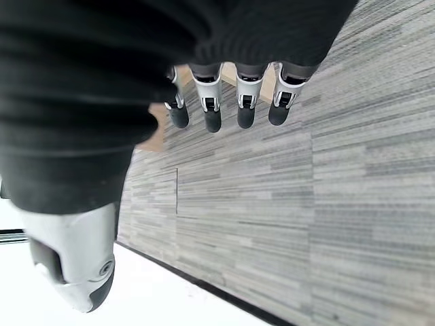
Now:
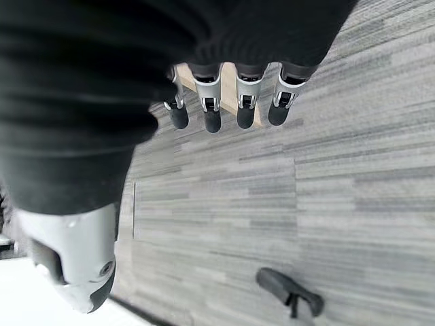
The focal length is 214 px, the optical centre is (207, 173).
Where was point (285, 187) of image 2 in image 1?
[303, 159]
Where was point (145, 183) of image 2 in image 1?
[185, 167]
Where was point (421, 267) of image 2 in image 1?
[428, 225]
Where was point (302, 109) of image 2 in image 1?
[319, 86]
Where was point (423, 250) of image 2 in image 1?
[431, 208]
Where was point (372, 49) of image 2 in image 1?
[384, 22]
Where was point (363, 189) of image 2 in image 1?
[374, 155]
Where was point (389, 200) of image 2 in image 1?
[398, 163]
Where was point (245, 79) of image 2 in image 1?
on the gripper
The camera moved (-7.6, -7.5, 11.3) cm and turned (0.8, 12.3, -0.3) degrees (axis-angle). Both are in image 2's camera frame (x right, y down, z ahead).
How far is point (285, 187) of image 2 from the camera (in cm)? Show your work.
Same point in image 1: (303, 159)
Lens distortion: small
With the camera's turn undone = (303, 159) rotated by (-0.8, -12.3, 0.3) degrees = (252, 163)
Shift in x = 252 − 285 = -33 px
Pixels from centre = 252 − 207 = 45 px
Depth = (focal length × move right − pixels from centre × move ahead) ÷ shift = (214 × (-7.6) − 45 × 11.3) ÷ (-33) = (-1626.4 − 508.5) ÷ (-33) = -2134.9 ÷ (-33) = 64.7 cm
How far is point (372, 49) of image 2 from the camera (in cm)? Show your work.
Same point in image 1: (384, 22)
Lens distortion: small
With the camera's turn undone = (384, 22) rotated by (-0.8, -12.3, 0.3) degrees = (317, 47)
Shift in x = 317 − 372 = -55 px
Pixels from centre = 317 − 207 = 110 px
Depth = (focal length × move right − pixels from centre × move ahead) ÷ shift = (214 × (-7.6) − 110 × 11.3) ÷ (-55) = (-1626.4 − 1243) ÷ (-55) = -2869.4 ÷ (-55) = 52.2 cm
